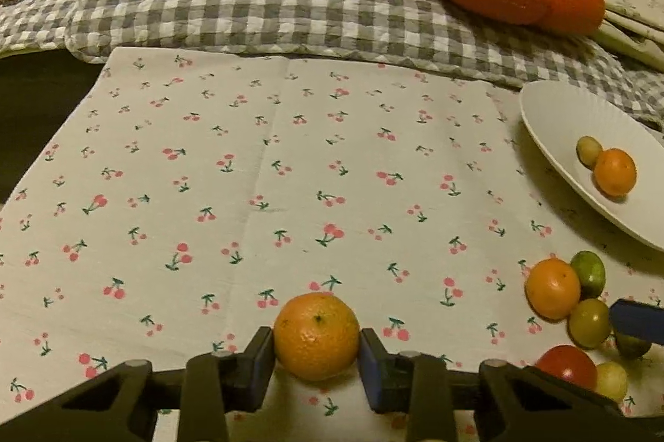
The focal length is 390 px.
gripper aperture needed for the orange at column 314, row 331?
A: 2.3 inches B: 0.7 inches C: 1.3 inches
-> C: 1.3 inches
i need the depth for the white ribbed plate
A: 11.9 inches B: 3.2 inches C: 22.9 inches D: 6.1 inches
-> A: 11.9 inches
